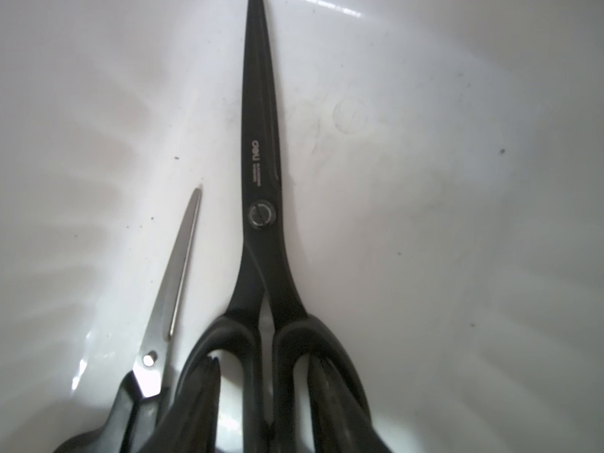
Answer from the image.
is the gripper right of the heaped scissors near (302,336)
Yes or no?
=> no
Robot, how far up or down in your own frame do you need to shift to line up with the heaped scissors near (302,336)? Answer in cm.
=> 1.6 up
